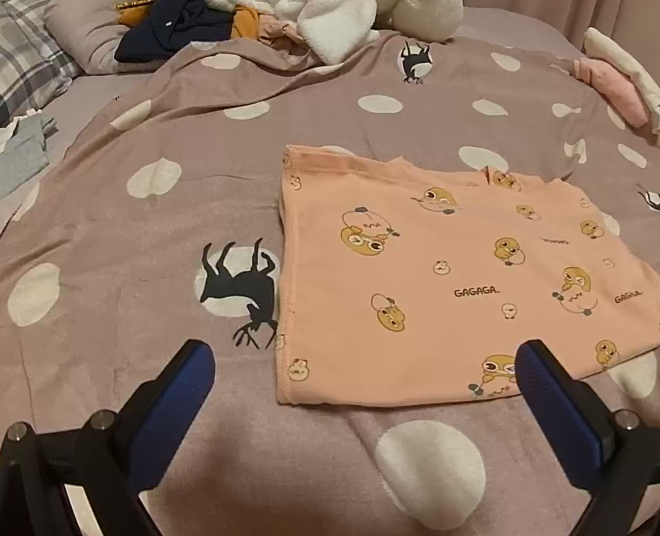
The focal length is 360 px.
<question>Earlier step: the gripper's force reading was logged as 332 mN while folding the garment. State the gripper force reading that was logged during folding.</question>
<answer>332 mN</answer>
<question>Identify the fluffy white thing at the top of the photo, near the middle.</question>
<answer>apparently a plush toy</answer>
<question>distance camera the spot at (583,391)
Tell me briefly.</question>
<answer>I'd estimate 0.072 m.</answer>
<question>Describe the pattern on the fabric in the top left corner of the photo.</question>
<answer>plaid checks</answer>
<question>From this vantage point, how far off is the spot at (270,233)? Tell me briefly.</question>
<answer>I'd estimate 0.298 m.</answer>
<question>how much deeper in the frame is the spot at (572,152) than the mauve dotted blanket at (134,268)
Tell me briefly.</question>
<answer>The spot at (572,152) sits 0.173 m further back.</answer>
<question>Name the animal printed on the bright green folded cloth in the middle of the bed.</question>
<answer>The folded cloth is peach-orange rather than bright green, and it is printed with cartoon ducks.</answer>
